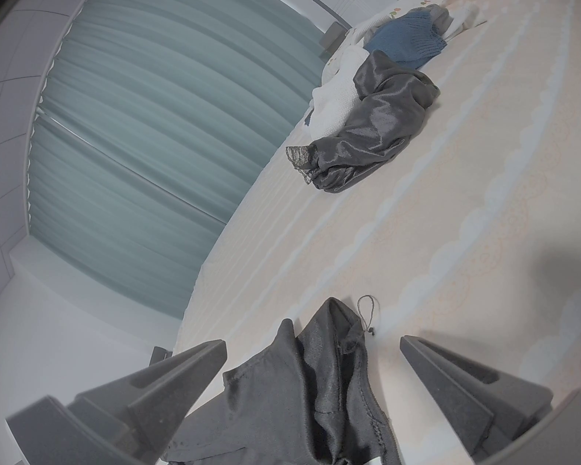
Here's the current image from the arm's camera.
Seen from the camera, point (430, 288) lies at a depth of 10 cm.
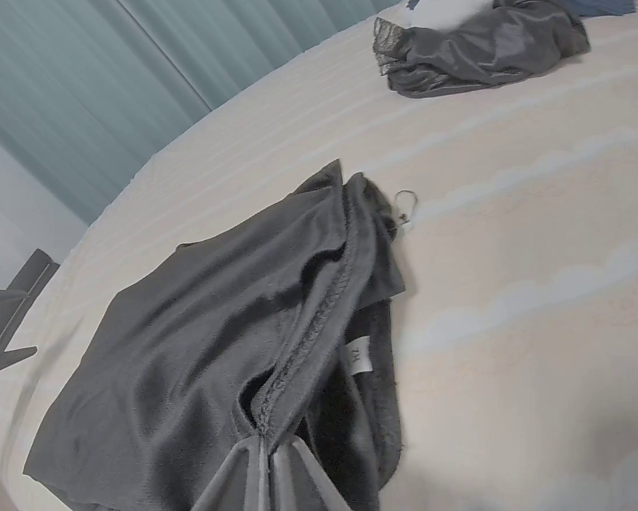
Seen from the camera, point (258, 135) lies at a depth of 48 cm.
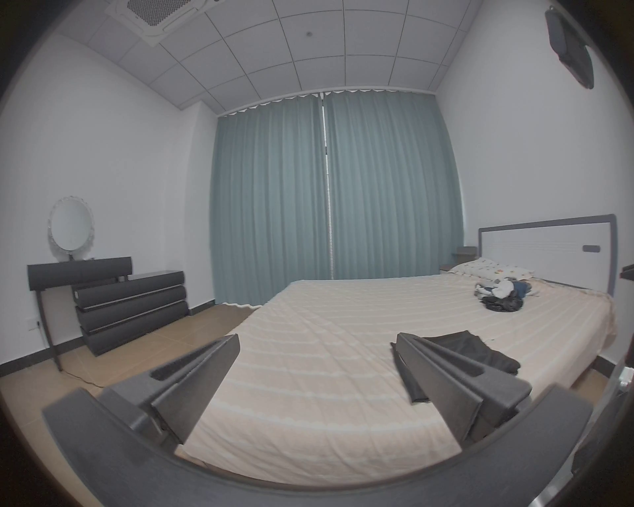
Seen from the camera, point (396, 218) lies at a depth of 184 cm.
